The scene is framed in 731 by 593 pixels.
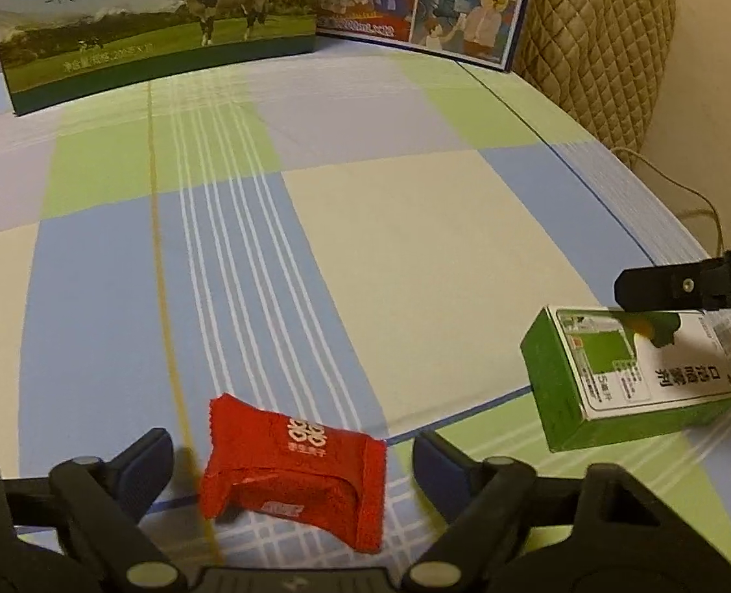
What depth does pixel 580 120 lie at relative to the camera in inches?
26.43

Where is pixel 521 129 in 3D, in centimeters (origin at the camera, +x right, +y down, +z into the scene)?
(12.9, -13.4, 36.2)

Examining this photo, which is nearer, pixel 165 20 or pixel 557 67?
pixel 165 20

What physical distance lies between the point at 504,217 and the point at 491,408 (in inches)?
5.14

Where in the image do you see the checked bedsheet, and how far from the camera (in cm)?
(373, 245), 24.5 cm

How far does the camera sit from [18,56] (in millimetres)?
258

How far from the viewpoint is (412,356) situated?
20.5 cm

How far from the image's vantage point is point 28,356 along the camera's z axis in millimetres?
170

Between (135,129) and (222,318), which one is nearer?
(222,318)

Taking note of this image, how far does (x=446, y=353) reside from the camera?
20.9cm

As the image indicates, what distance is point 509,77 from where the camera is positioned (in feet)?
1.437

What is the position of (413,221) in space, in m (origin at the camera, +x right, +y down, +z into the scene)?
(0.027, -0.041, 0.263)

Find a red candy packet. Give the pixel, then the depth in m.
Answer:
(295,472), 0.141 m

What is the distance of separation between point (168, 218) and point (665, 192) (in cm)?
86.0

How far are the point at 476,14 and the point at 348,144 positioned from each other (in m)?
0.233

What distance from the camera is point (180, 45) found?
332 mm

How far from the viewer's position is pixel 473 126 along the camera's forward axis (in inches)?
13.79

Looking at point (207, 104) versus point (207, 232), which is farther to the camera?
point (207, 104)

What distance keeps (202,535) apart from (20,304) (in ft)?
0.461
